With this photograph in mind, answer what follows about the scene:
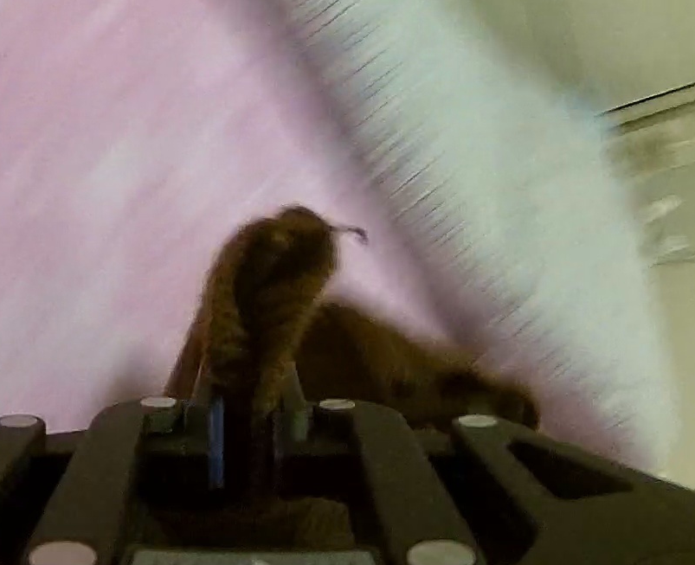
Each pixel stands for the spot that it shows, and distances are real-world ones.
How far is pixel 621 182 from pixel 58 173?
4.150ft

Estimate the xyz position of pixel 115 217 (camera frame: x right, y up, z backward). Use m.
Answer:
(-0.153, 0.042, -0.412)

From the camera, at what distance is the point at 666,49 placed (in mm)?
2019

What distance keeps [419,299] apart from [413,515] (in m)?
0.812

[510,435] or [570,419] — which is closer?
[510,435]

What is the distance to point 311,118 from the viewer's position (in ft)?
2.314

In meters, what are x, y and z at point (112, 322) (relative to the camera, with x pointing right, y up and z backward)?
(-0.147, -0.027, -0.392)

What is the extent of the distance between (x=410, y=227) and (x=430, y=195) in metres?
0.055

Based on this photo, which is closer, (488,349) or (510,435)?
(510,435)

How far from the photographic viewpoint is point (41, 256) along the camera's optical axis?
34.8 cm

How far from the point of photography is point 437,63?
84.8cm

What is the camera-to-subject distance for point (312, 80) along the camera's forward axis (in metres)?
0.671

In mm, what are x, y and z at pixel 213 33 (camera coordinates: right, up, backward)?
(-120, 229, -559)

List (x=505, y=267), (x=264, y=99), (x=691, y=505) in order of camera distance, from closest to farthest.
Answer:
(x=691, y=505) < (x=264, y=99) < (x=505, y=267)

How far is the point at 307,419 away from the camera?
0.108 m

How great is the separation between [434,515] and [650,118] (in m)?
2.273

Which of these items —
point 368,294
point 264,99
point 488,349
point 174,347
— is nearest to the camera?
point 174,347

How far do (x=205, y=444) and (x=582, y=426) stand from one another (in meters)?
1.113

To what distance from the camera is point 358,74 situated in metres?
0.672

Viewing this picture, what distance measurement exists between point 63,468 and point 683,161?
210.9 cm

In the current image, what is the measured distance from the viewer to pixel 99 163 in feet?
1.326

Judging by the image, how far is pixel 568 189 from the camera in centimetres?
107.9
